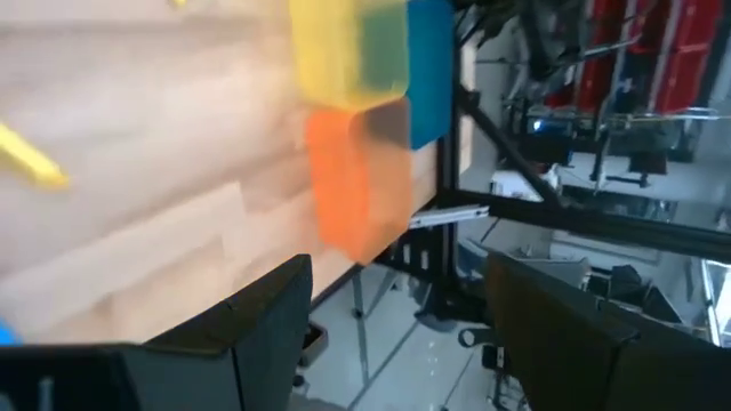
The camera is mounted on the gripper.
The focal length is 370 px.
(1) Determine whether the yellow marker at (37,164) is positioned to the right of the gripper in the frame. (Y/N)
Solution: N
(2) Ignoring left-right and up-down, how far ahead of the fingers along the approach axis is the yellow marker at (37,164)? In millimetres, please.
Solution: 124
